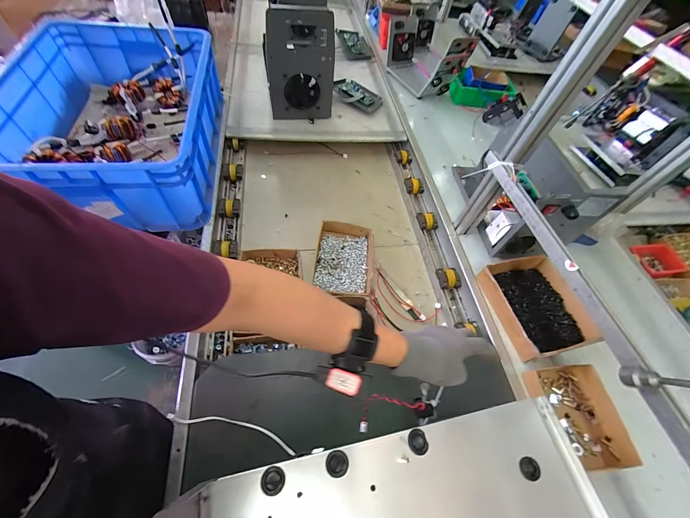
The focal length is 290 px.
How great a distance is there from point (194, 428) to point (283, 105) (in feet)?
2.942

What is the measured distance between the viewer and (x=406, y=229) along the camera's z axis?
2.909ft

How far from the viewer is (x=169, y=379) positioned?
122.2cm

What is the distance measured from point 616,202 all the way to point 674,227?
0.688 metres

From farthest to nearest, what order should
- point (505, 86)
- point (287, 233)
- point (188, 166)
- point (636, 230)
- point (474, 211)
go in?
point (505, 86)
point (636, 230)
point (287, 233)
point (474, 211)
point (188, 166)

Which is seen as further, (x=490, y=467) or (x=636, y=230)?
(x=636, y=230)

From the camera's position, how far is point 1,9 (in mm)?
1278

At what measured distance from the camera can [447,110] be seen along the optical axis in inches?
43.32

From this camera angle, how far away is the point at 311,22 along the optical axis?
78.2cm

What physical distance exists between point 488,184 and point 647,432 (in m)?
0.573

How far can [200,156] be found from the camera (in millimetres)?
697

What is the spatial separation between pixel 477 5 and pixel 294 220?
1.780m

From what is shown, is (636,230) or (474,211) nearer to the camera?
(474,211)

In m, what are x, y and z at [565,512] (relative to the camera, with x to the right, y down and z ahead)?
(0.315, 0.362, 0.420)

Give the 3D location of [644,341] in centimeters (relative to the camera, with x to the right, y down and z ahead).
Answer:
(72.1, 19.8, 70.8)

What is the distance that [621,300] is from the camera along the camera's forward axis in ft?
2.502

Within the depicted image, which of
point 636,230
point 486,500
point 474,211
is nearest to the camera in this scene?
point 486,500

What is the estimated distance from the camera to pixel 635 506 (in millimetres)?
507

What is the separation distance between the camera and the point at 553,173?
0.699 m

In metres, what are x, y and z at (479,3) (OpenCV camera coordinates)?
(0.761, -1.443, 1.658)

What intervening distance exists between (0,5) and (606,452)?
8.496 ft

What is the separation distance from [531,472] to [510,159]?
21.25 inches

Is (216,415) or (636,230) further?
(636,230)
